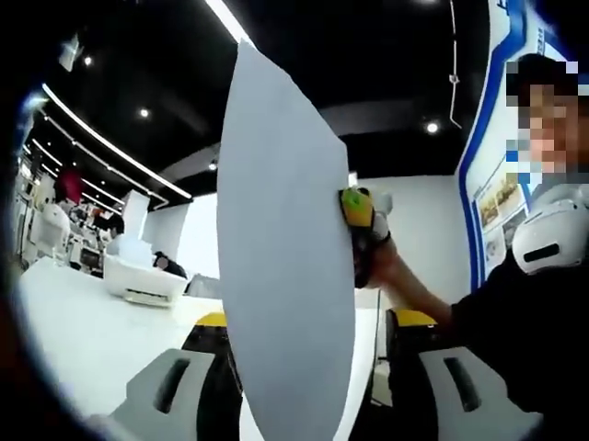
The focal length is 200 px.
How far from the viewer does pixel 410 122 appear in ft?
6.65

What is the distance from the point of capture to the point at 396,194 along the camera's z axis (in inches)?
101.51

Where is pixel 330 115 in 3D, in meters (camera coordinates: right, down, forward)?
(0.256, -1.312, 2.150)

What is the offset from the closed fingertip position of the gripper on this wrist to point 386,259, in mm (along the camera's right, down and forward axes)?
(115, 7, 145)

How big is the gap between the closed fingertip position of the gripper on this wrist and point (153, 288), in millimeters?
896

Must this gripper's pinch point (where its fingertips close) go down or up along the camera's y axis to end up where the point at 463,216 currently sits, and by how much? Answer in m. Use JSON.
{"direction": "up", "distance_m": 0.112}

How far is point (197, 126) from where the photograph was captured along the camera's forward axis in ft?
7.71

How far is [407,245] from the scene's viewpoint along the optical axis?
2.27 m

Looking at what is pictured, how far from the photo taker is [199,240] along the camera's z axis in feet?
12.32

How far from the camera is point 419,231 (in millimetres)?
2273

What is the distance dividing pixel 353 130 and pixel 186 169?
10.818 feet

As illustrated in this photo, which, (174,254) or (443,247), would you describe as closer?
(443,247)

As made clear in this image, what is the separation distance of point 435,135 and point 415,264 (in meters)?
1.79

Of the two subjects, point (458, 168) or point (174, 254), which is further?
point (174, 254)

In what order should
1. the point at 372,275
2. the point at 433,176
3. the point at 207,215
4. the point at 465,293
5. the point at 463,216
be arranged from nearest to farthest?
the point at 372,275 < the point at 465,293 < the point at 463,216 < the point at 433,176 < the point at 207,215

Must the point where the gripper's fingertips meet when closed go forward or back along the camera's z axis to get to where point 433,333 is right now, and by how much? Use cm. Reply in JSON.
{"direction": "back", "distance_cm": 5.4}

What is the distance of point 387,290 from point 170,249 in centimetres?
537.3

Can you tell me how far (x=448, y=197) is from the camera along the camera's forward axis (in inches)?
89.26

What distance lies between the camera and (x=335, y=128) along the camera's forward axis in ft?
7.66

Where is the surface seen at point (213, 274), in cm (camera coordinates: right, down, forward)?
(-186.8, 102.8, 329.4)

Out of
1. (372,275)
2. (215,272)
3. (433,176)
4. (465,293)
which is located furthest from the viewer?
(215,272)

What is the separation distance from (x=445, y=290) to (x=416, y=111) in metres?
2.25

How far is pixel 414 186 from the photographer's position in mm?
2516

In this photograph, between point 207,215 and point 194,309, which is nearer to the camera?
point 194,309

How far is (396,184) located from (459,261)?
1444 millimetres

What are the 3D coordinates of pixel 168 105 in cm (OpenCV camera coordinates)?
(-206.8, -169.2, 187.6)

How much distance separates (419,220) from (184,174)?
14.619 feet
